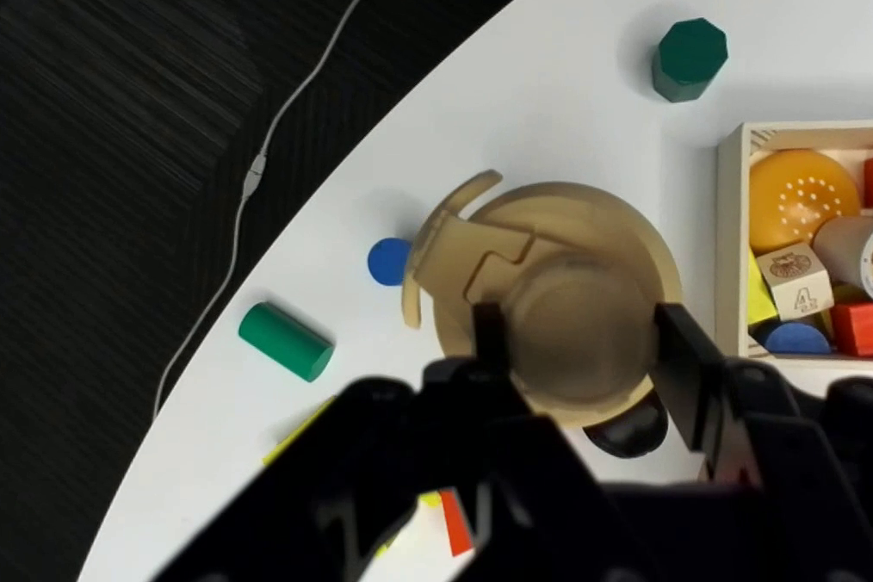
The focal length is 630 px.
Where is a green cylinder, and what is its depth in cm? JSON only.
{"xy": [285, 342], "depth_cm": 41.1}
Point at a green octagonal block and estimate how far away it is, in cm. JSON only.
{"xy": [690, 58], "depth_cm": 36.3}
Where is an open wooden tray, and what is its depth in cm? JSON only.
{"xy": [733, 245], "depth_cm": 34.7}
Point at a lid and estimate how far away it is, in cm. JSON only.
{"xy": [580, 325], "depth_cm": 15.9}
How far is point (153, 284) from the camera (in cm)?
117.0
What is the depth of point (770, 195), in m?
0.369
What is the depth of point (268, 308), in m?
0.424
